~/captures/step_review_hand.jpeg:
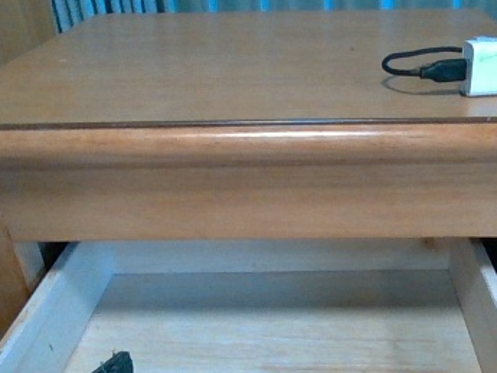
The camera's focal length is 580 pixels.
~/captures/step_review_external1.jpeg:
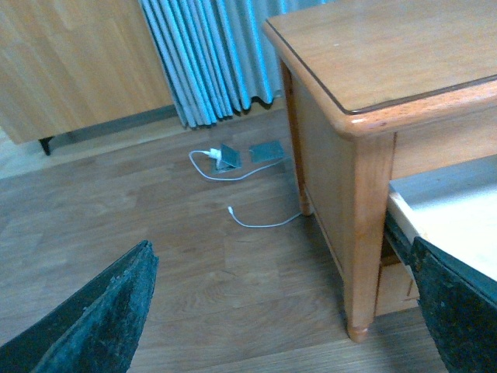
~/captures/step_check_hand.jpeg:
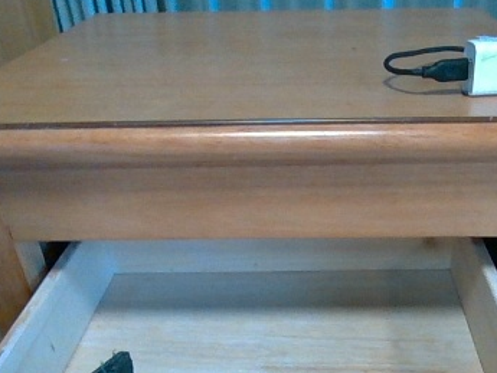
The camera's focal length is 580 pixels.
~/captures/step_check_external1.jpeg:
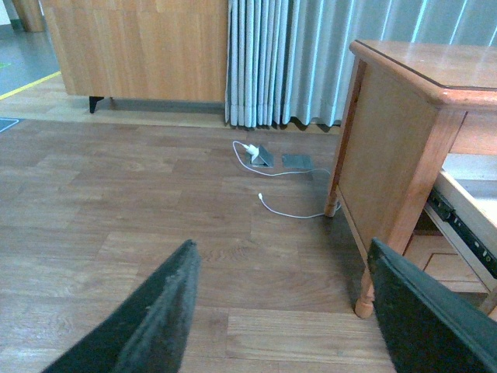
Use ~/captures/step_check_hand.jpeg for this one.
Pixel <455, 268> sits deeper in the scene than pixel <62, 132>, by 12.3 cm.
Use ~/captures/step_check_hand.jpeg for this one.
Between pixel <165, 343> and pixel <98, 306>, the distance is 8.5 cm.
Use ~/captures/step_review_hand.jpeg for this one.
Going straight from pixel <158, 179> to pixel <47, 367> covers 16.5 cm.
